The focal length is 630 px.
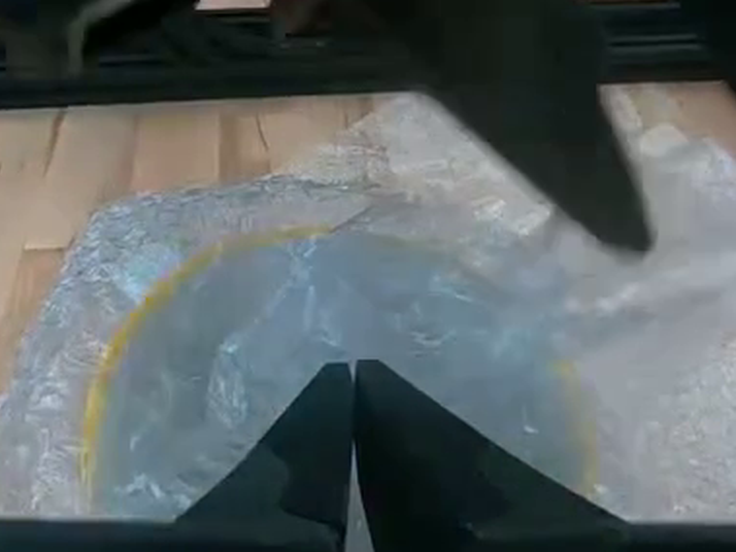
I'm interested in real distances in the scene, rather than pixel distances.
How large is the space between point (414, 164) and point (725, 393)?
0.517 feet

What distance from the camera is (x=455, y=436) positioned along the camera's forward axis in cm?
7.7

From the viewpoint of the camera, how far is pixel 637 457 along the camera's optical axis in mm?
222

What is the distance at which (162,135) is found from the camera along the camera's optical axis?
1.052 ft

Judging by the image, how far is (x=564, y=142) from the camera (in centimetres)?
13.1

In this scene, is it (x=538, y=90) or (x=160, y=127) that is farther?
(x=160, y=127)

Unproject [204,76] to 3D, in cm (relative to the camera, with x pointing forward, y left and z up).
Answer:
(34.0, 9.1, 11.0)

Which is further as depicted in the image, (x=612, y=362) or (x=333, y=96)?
(x=333, y=96)

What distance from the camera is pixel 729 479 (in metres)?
0.220

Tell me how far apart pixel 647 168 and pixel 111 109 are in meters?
0.278

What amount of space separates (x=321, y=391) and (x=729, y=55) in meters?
0.118

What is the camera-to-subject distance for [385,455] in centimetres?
8.3

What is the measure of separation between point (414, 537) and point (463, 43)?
89 millimetres

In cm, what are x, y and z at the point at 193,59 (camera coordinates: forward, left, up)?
(33.5, 9.6, 11.9)

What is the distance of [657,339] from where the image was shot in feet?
0.833

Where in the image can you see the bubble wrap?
[348, 346]

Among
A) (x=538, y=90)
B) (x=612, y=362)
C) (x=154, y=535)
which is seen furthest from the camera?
(x=612, y=362)

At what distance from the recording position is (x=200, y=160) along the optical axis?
310mm
